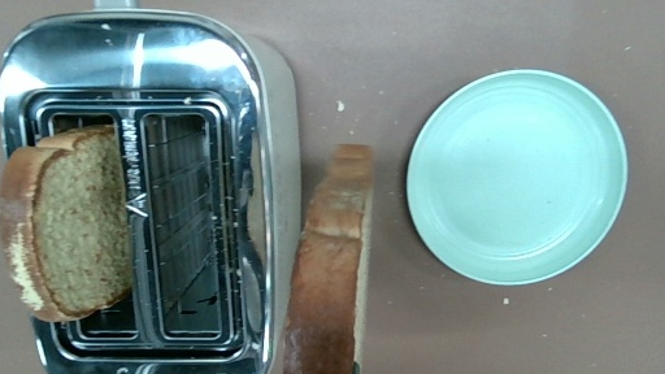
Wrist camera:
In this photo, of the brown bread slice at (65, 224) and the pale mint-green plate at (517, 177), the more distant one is the pale mint-green plate.
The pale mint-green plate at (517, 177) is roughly 199 mm across.
